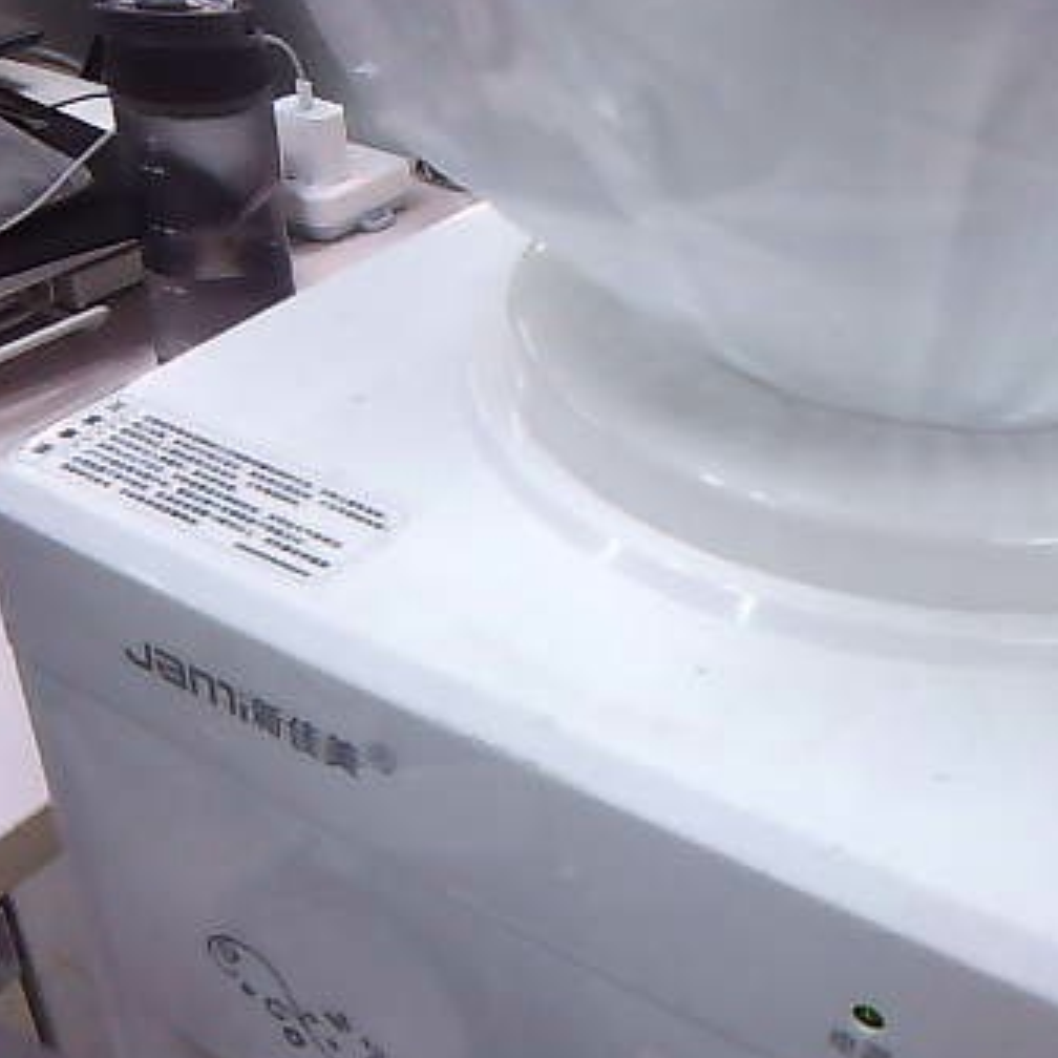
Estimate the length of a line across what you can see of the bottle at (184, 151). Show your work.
Physical size: about 6.8 cm
Edges: (127, 161), (276, 136)
Apparent size = sqrt((276 - 127)^2 + (161 - 136)^2) = 151 px
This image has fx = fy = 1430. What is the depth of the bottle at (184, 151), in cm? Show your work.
Distance = focal length * physical size / apparent size = 1430 * 6.8 / 151 = 64.4 cm
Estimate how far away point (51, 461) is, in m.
0.298
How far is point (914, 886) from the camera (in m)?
0.218
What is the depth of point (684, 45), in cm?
20.1
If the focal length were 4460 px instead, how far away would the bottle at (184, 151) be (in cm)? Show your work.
Distance = focal length * physical size / apparent size = 4460 * 6.8 / 151 = 200.8 cm
